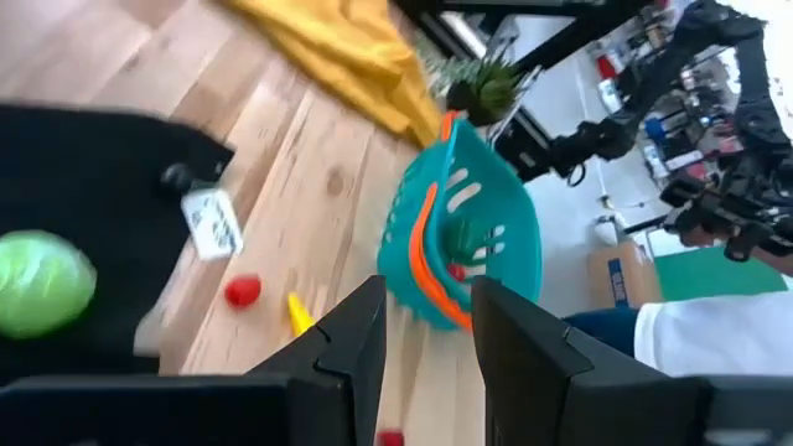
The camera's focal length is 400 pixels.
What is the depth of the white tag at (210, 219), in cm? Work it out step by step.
Real size ≈ 5.4 cm
Edges: (201, 190), (223, 257)
Size in the image = √((223 - 201)² + (257 - 190)²) = 71 px
Depth = focal length · real size / size in the image = 400 · 5.4 / 71 = 30.4 cm
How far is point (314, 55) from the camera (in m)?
0.442
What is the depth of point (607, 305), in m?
3.029
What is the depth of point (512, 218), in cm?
50.1
